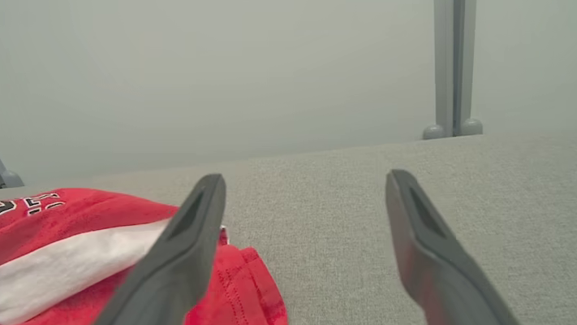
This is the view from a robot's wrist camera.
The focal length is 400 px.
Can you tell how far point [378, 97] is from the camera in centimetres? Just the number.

72.4

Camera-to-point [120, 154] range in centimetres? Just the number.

84.8

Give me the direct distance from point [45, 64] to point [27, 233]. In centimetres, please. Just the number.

63.6

